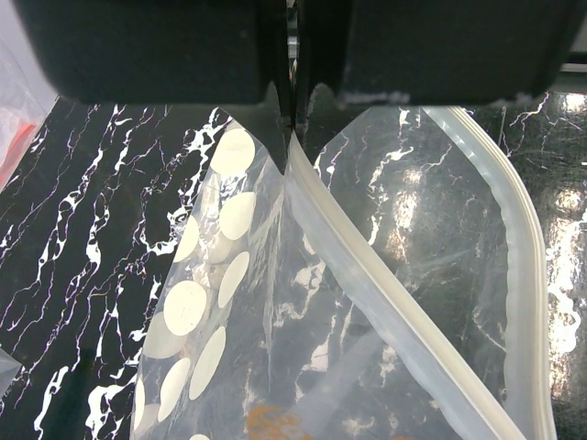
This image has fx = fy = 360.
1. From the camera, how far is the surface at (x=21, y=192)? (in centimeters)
~41.8 centimeters
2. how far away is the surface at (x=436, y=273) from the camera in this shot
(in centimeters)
~26.1 centimeters
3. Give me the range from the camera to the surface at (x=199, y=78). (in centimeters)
~3.2 centimeters
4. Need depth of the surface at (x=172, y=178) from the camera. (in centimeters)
~36.3 centimeters
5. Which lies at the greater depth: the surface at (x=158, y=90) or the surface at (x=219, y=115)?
The surface at (x=219, y=115)
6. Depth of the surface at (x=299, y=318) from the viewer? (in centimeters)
~27.6 centimeters
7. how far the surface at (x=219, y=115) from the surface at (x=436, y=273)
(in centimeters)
~26.1 centimeters
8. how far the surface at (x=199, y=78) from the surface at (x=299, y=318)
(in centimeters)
~26.1 centimeters
